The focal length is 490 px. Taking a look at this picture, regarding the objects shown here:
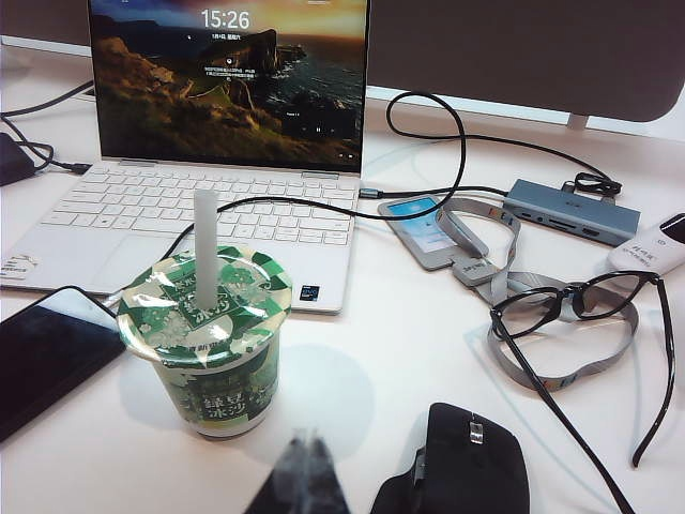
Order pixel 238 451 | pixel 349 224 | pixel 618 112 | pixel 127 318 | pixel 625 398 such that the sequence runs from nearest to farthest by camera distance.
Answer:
pixel 127 318, pixel 238 451, pixel 625 398, pixel 349 224, pixel 618 112

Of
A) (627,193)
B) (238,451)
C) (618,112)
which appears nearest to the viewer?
(238,451)

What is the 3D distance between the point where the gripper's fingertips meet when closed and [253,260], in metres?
0.198

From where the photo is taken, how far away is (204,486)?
277 millimetres

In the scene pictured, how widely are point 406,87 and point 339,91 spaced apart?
0.201 m

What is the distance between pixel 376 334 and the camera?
36.5 cm

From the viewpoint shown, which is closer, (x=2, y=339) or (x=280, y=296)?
(x=280, y=296)

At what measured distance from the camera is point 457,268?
16.20 inches

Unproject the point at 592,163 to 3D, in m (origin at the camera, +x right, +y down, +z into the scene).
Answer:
(0.286, -0.108, 0.574)

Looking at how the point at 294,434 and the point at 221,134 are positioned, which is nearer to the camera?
the point at 294,434

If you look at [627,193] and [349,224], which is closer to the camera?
[349,224]

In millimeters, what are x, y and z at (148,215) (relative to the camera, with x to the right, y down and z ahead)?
(-191, -38, 465)

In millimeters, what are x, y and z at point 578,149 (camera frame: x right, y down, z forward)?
(283, -131, 603)

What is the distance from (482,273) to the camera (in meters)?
0.402

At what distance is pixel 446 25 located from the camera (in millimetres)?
612

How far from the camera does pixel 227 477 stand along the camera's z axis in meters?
0.281

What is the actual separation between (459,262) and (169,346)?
260mm

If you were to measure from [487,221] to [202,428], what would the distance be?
1.062 feet

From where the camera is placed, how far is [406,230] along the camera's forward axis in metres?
0.458

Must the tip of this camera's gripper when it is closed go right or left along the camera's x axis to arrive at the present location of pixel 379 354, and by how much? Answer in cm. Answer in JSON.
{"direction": "right", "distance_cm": 3.1}

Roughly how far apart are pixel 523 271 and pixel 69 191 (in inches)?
17.71

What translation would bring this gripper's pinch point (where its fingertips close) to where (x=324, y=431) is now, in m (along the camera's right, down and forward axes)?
(-0.006, 0.072, 0.208)

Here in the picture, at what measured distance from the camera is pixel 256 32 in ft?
1.638

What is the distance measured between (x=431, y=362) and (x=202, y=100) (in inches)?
14.58

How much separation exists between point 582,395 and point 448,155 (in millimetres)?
337

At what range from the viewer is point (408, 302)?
39.2 cm

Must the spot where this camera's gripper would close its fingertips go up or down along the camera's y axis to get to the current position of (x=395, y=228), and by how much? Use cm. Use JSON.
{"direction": "up", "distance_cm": 6.3}
